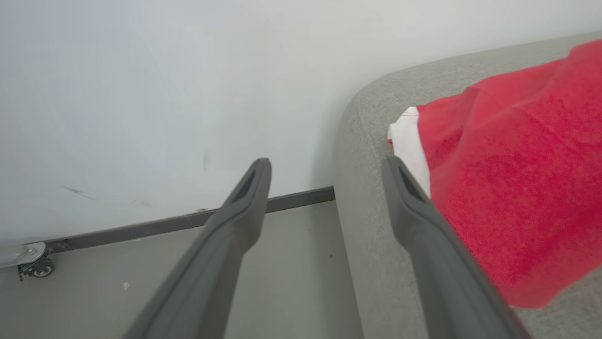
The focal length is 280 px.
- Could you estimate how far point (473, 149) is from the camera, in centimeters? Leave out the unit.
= 13.8
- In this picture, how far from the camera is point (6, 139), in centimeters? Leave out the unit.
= 43.1
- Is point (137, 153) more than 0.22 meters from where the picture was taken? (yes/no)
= yes
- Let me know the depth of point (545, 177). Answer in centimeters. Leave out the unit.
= 11.4
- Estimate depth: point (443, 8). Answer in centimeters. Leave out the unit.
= 33.3
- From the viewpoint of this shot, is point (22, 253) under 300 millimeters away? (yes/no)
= no
